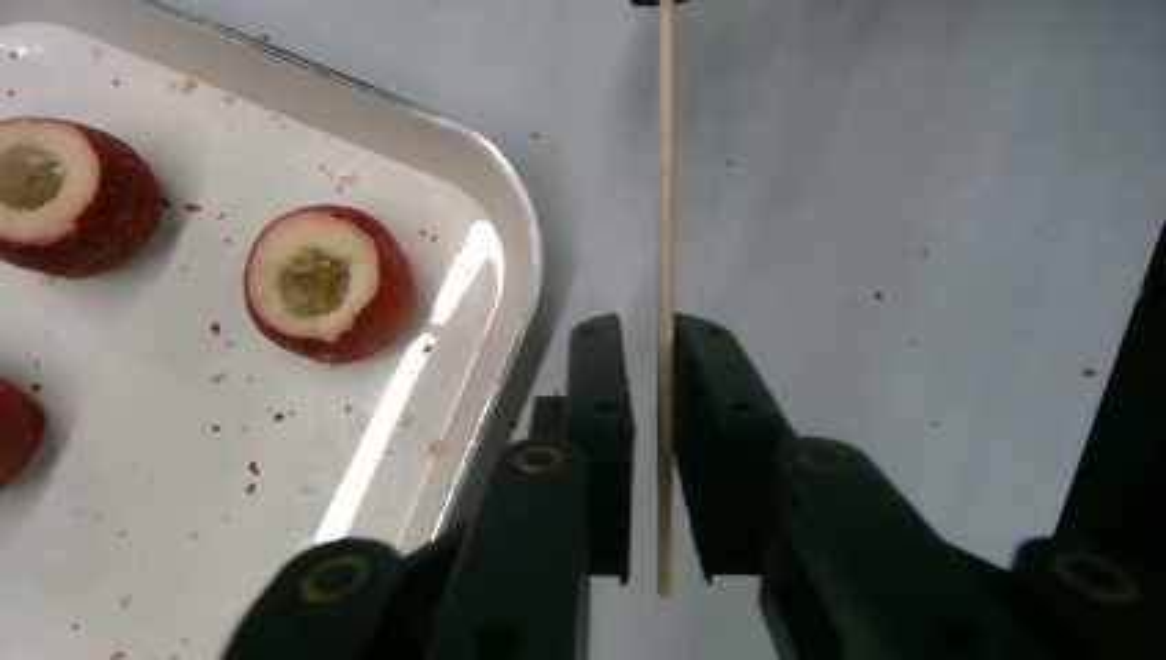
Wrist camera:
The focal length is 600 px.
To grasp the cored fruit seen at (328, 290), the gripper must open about 1.2 inches.
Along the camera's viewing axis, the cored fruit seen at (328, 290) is 4.5 inches out.
